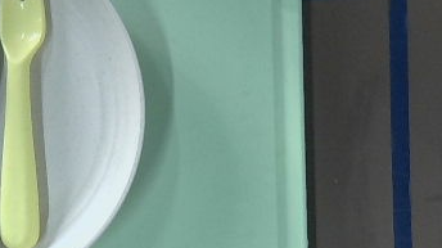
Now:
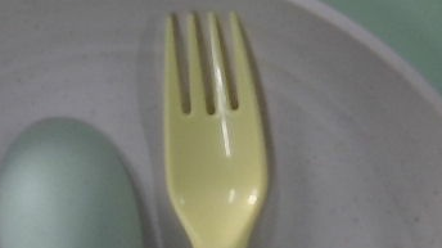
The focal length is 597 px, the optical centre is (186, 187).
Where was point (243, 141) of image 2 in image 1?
[35, 14]
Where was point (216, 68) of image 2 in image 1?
out of view
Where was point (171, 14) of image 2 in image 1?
out of view
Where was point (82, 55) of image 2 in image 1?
out of view
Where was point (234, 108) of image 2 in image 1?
out of view
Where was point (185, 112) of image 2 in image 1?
out of view
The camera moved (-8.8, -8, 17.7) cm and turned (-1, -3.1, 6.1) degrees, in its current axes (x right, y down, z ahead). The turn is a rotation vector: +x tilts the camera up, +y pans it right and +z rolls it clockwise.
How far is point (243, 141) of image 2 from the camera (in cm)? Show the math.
Match in image 1: (35, 14)
Lens distortion: small
Corrected for the turn = (35, 14) rotated by (1, 3.1, -6.1) degrees = (50, 20)
Disparity in x = 50 - 243 = -193 px
Pixels from centre = 50 - 186 = -136 px
Depth = (focal length * move right - pixels from centre * move ahead) / disparity = (597 * (-8.8) - (-136) * 17.7) / (-193) = (-5253.6 - (-2407.2)) / (-193) = -2846.4 / (-193) = 14.7 cm
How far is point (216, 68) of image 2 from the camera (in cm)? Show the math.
Match in image 1: out of view, so can't triangulate
Depth by eye ≈ 14.7 cm
